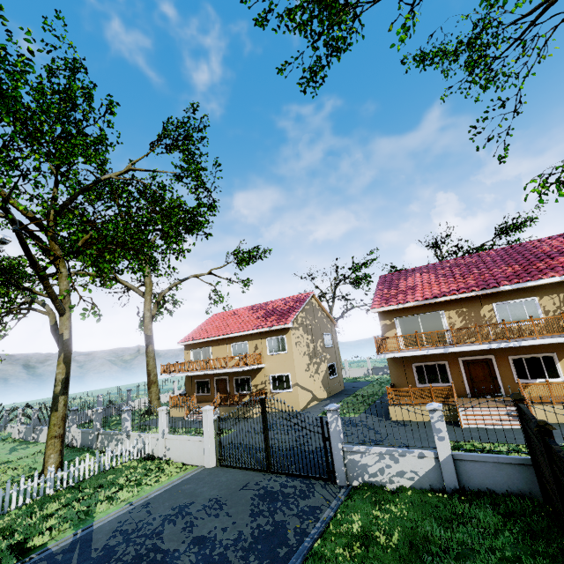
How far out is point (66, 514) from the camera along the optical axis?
386 inches

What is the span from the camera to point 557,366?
14633 mm

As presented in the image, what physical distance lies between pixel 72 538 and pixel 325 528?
7.64 m

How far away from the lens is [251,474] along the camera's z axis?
11336 millimetres

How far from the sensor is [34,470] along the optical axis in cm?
1462

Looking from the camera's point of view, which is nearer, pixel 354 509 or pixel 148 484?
pixel 354 509

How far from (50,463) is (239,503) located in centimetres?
1041

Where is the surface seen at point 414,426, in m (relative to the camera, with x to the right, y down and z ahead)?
(7.06, 7.67, 15.01)

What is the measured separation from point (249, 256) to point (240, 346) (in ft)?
53.0

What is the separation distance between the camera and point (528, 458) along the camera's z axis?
24.3 feet

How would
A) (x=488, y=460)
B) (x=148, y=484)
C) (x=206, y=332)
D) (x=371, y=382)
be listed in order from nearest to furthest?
(x=488, y=460), (x=148, y=484), (x=206, y=332), (x=371, y=382)

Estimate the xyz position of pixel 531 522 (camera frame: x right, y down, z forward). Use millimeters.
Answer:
(5568, 5352, 6285)

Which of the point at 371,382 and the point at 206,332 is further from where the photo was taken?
the point at 371,382

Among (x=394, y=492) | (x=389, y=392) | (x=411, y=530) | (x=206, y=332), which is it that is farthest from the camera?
(x=206, y=332)

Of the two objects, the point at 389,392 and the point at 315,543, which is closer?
the point at 315,543

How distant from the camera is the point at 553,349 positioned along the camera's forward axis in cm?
1479

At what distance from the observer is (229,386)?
84.3 feet

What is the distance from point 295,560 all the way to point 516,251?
21.7 m

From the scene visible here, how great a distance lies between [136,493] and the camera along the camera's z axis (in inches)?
432

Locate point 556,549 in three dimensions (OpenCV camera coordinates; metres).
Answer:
(5.41, 5.27, 5.56)

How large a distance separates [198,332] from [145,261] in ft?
47.3

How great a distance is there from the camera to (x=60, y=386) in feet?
47.1

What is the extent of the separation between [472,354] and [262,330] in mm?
14833
